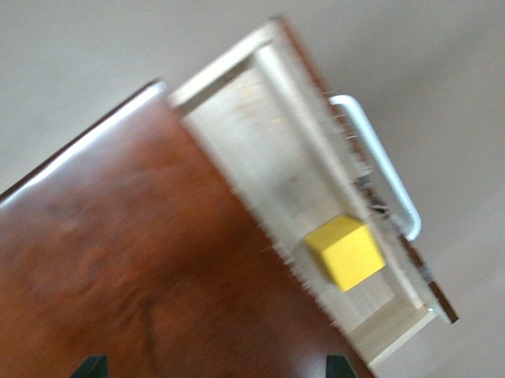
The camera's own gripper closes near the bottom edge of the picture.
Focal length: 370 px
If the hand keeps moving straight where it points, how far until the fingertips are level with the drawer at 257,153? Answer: Ignoring sideways offset, the drawer at 257,153 is ahead of the fingertips along the tool axis by 7.7 in.
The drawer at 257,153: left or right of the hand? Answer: Horizontally, the drawer at 257,153 is offset from the gripper to the right.
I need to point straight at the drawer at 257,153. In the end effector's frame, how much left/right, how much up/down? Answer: The in-plane displacement from the gripper axis to the drawer at 257,153 amounts to 1.0 in right and 4.4 in up.
